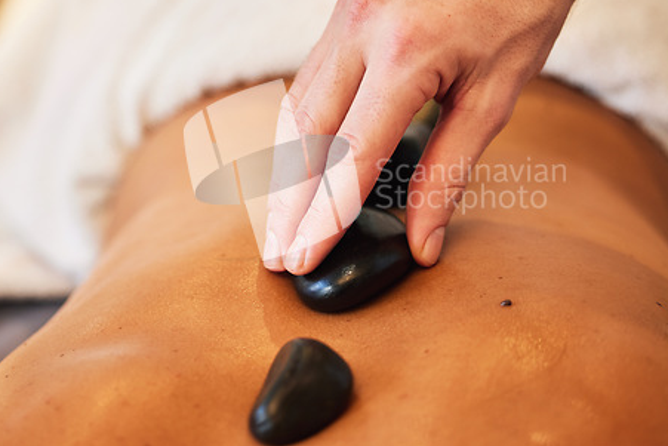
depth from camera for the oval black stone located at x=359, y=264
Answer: About 49.1 cm.
